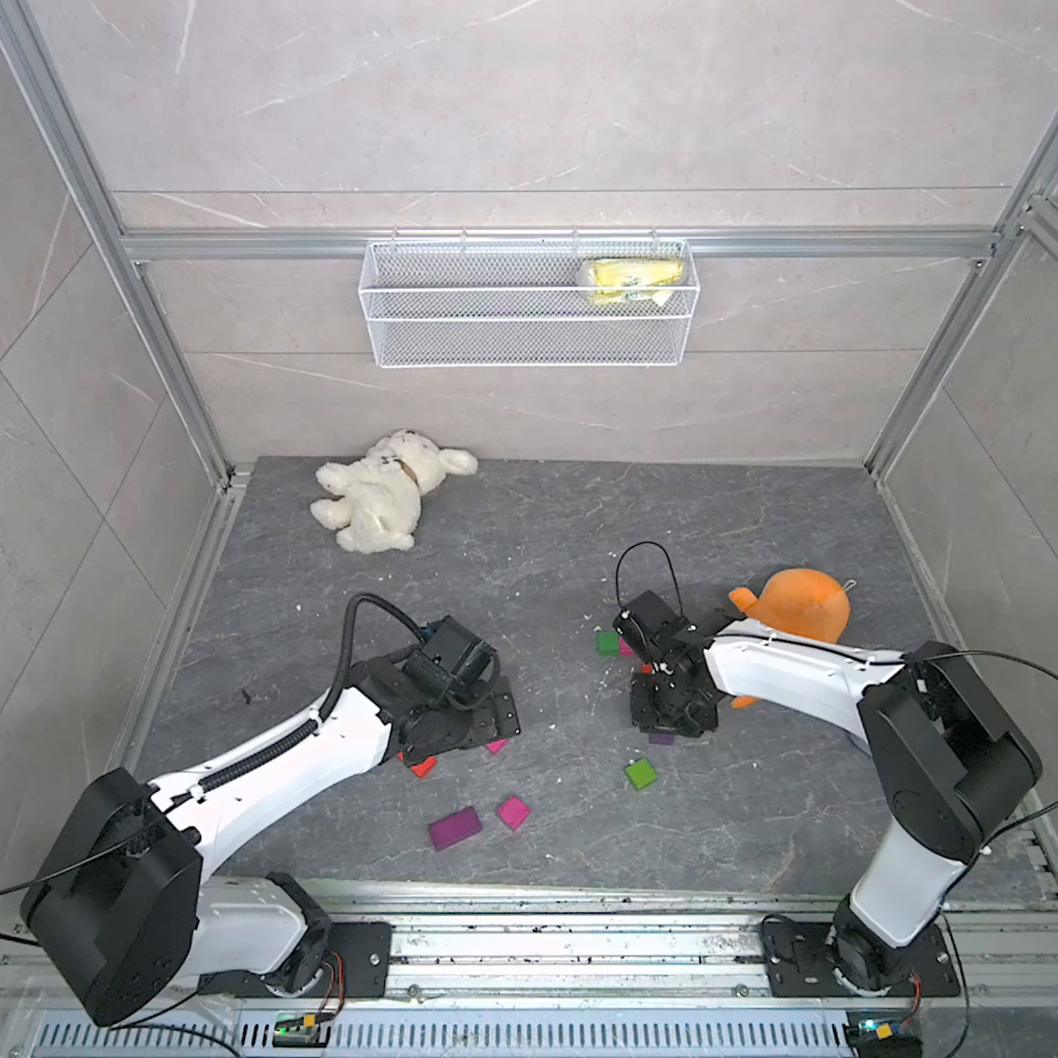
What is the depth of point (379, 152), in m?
0.862
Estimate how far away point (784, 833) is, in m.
0.839
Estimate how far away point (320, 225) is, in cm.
93.0
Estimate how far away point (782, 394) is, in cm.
115.2
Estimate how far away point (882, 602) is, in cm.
105.5
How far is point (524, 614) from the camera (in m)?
1.043
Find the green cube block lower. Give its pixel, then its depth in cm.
(643, 774), 87.7 cm
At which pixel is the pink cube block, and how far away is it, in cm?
(515, 813), 84.8 cm
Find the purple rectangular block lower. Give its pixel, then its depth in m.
(450, 830), 0.837 m
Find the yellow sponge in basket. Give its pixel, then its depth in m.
(608, 281), 0.870 m
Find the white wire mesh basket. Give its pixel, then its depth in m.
(574, 303), 0.915 m
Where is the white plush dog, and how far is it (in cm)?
(375, 511), 104.4 cm
